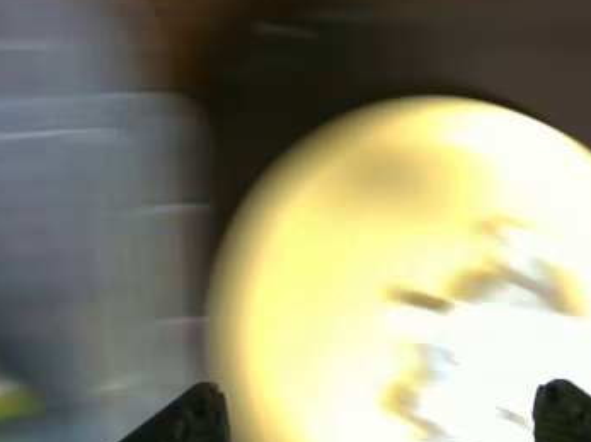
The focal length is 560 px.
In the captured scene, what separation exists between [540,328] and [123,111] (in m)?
0.197

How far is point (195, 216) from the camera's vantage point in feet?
0.753

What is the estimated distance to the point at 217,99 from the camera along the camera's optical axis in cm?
23.6

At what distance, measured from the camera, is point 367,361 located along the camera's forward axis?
226 mm

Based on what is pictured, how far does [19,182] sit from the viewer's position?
0.229 meters

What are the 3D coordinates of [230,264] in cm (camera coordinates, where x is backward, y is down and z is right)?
(-22.8, 1.7, -2.5)

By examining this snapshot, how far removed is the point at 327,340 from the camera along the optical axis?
226 mm

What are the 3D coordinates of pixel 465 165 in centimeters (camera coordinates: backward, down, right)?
(-23.5, -2.4, 7.5)

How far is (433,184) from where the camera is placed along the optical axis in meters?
0.234

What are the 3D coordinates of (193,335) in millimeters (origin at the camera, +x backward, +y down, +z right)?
(-224, 45, -39)

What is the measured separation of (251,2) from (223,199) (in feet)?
0.285

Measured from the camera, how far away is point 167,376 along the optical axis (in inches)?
8.72

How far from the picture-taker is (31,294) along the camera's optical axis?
0.738 feet

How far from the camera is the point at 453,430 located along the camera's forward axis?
0.738 feet

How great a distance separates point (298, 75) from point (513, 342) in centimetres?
14.8

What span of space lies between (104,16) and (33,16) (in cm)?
2.8

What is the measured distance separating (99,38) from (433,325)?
0.600ft

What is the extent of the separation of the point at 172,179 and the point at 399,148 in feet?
0.306
